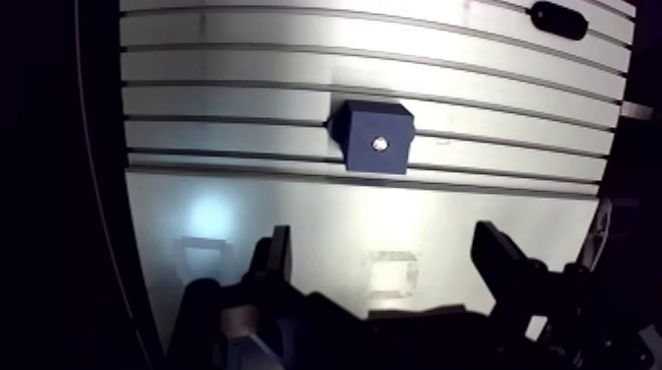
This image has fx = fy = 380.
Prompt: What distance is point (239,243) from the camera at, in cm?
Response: Around 56.5 centimeters.

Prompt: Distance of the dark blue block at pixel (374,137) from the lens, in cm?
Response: Close to 43.8 centimeters.

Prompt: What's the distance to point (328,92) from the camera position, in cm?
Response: Maybe 48.3 centimeters.

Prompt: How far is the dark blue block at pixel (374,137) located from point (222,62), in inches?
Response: I'd say 8.6 inches.

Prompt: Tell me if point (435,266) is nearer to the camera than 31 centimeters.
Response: no

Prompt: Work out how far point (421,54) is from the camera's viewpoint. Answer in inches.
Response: About 18.1 inches.

